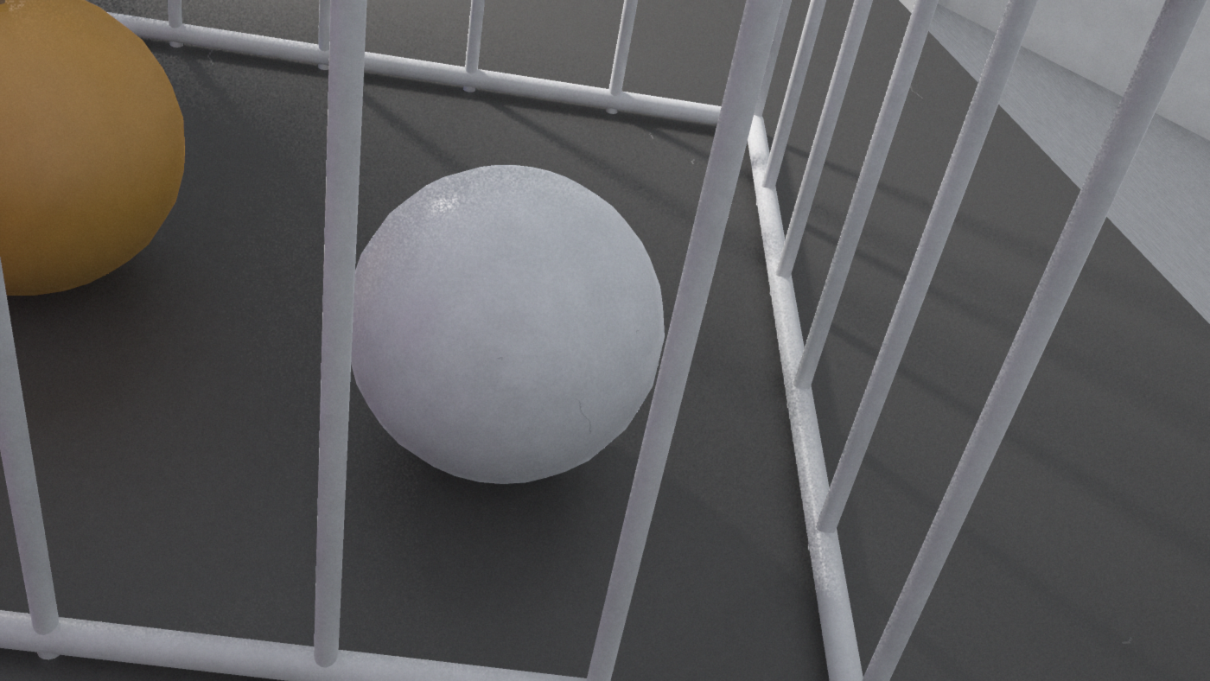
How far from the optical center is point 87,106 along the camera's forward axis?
252 mm

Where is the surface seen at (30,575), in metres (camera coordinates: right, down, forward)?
(-0.091, 0.037, 0.198)

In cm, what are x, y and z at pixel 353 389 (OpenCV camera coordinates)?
(-5.6, 1.1, 27.7)

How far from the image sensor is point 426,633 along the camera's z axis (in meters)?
0.227

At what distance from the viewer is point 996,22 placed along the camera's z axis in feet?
10.329

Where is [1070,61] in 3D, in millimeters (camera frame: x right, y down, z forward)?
(1133, -678, 3029)

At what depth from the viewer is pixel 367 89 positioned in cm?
39.1

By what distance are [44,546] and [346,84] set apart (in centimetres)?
9.9

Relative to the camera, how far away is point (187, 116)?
1.181 feet

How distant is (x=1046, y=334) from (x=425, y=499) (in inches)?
5.27

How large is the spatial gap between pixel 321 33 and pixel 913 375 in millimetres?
210

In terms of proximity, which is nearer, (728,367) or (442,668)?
(442,668)

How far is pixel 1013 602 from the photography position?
25.7 centimetres

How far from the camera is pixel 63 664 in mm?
210

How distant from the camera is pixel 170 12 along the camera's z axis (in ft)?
1.266

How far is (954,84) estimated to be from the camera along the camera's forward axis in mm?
467

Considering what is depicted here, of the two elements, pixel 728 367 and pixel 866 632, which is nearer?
pixel 866 632

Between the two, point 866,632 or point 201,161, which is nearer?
point 866,632

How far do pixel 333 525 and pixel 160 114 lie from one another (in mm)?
123

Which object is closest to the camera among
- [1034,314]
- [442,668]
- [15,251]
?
[1034,314]

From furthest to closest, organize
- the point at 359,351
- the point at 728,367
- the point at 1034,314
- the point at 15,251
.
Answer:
1. the point at 728,367
2. the point at 15,251
3. the point at 359,351
4. the point at 1034,314

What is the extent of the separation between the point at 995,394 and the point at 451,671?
102mm

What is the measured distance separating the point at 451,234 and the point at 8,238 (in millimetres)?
97
